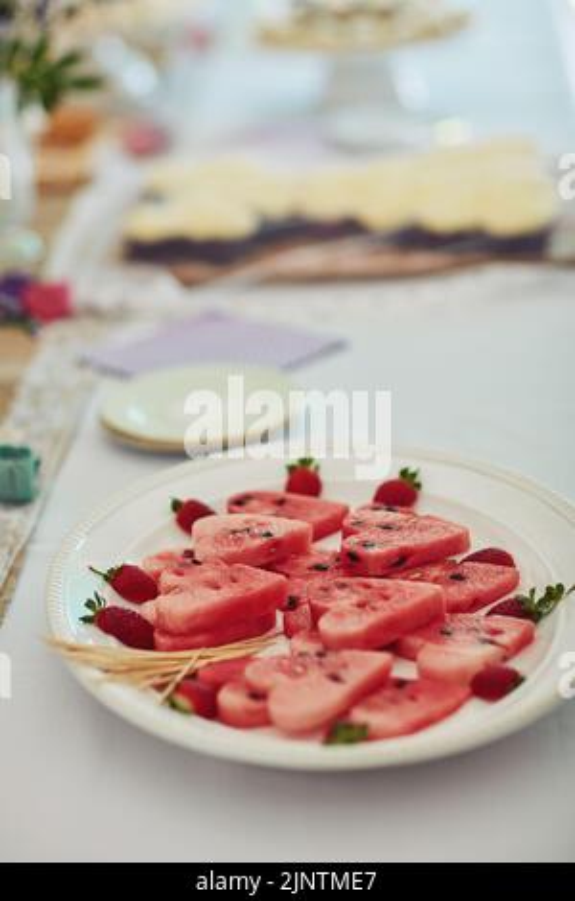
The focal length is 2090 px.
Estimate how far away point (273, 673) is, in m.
1.200
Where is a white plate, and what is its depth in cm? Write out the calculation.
Position in the image: (167, 405)
Edge pixels: (100, 415), (288, 393)
Size in the image = √((288 − 100)² + (415 − 393)²) = 189 px
Physical size ≈ 14.6 cm
Depth = focal length × physical size ÷ size in the image = 2090 × 14.6 ÷ 189 = 161.4 cm
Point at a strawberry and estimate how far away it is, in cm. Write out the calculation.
Position in the image: (119, 623)
Edge pixels: (87, 604), (152, 641)
Size in the image = √((152 − 87)² + (641 − 604)²) = 75 px
Physical size ≈ 4.5 cm
Depth = focal length × physical size ÷ size in the image = 2090 × 4.5 ÷ 75 = 125.4 cm
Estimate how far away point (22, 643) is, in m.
1.336
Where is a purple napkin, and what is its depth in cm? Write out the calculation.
Position in the image: (213, 346)
Edge pixels: (85, 357), (340, 338)
Size in the image = √((340 − 85)² + (357 − 338)²) = 256 px
Physical size ≈ 21.7 cm
Depth = focal length × physical size ÷ size in the image = 2090 × 21.7 ÷ 256 = 177.2 cm
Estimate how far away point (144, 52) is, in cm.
268.7
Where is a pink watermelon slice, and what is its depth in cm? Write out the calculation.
Position in the image: (215, 599)
Edge pixels: (142, 612), (286, 583)
Size in the image = √((286 − 142)² + (612 − 583)²) = 147 px
Physical size ≈ 8.9 cm
Depth = focal length × physical size ÷ size in the image = 2090 × 8.9 ÷ 147 = 126.5 cm
